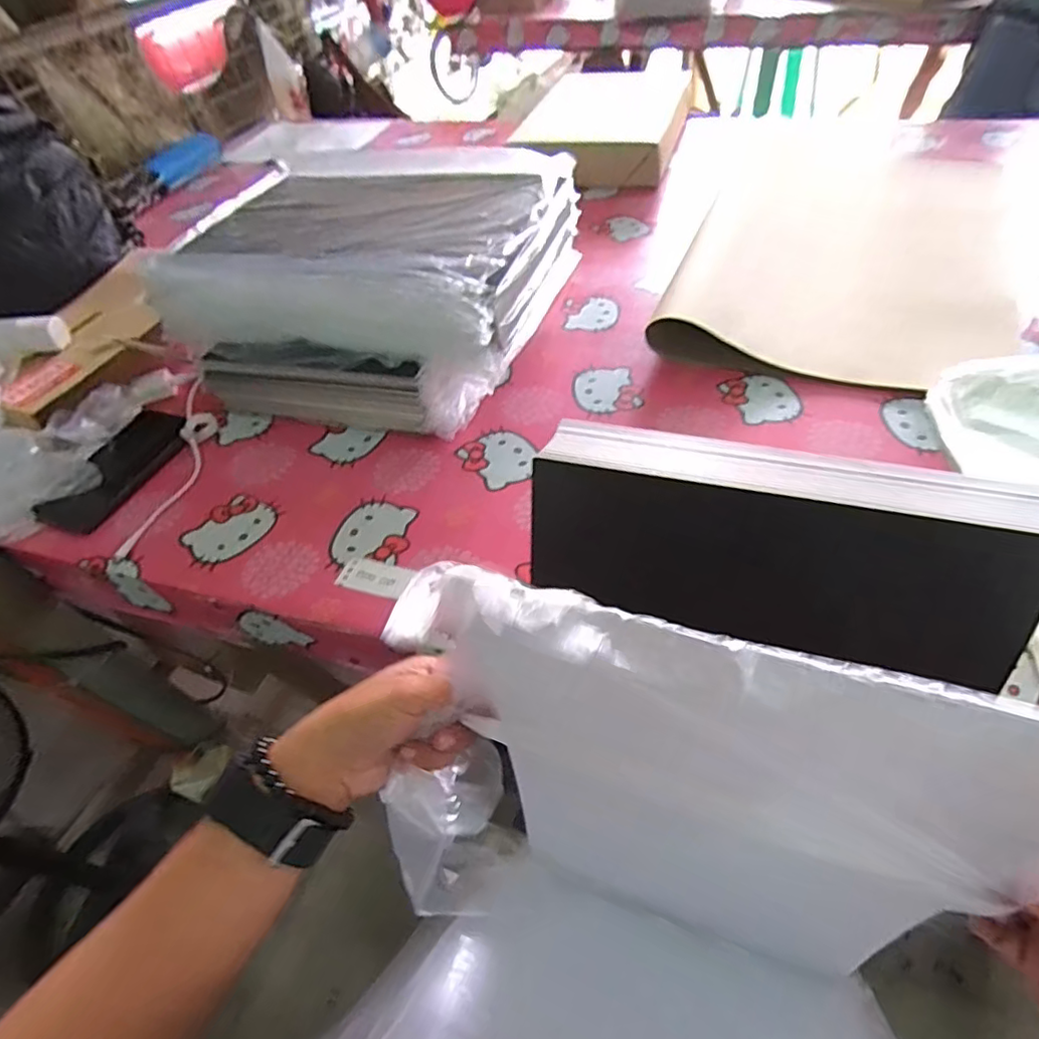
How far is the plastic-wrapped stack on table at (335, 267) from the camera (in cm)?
67.4
